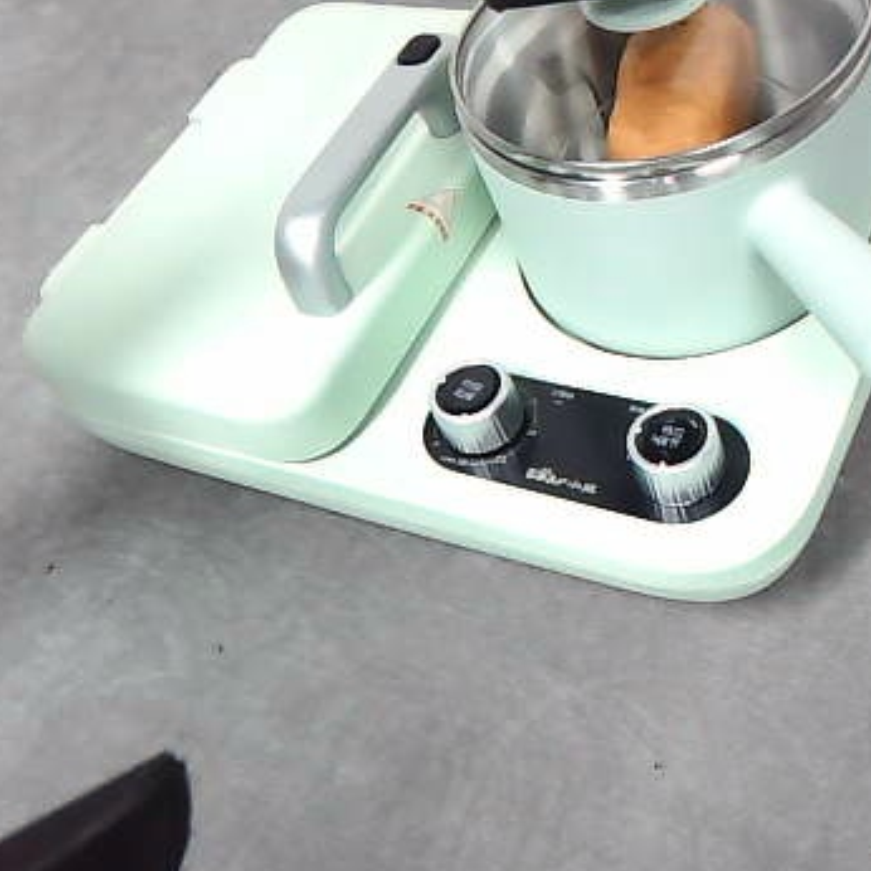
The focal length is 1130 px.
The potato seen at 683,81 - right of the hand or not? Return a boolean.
true
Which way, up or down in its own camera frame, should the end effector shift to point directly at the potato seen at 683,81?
up
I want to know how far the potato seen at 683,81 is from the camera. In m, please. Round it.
0.41 m
